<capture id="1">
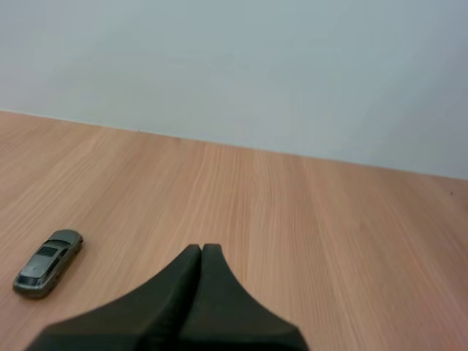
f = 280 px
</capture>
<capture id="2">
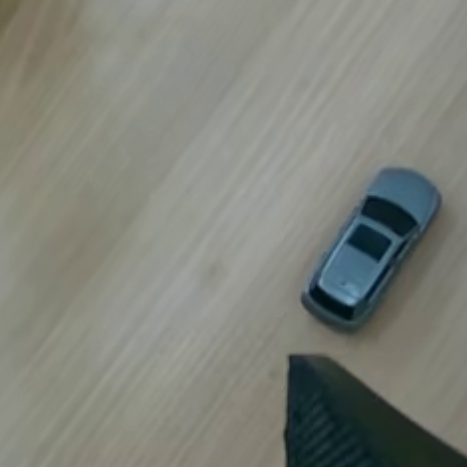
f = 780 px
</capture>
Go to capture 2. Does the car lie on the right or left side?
right
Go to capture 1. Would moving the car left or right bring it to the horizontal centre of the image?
right
